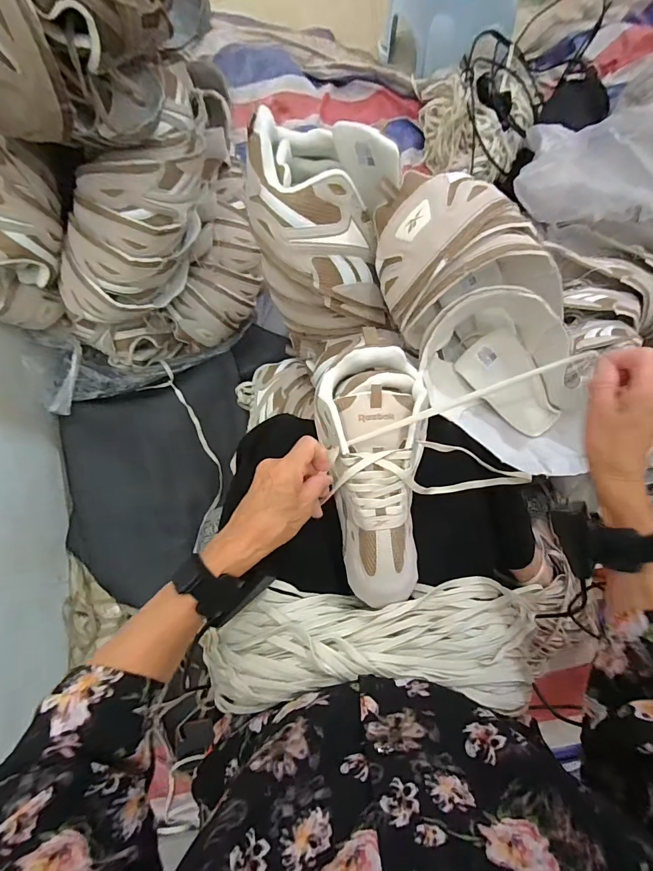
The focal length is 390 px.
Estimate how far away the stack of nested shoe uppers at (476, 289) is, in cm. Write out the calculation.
Opposite edges: (421, 181), (542, 435)
Physical span ≈ 32.8 cm
Span in pixels = √((542 − 421)² + (435 − 181)²) = 281 px
Depth = focal length × physical span ÷ span in pixels = 390 × 32.8 ÷ 281 = 45.5 cm
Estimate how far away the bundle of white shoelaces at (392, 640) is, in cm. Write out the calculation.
Opposite edges: (200, 643), (550, 647)
Physical span ≈ 37.8 cm
Span in pixels = √((550 − 200)² + (647 − 643)²) = 350 px
Depth = focal length × physical span ÷ span in pixels = 390 × 37.8 ÷ 350 = 42.1 cm
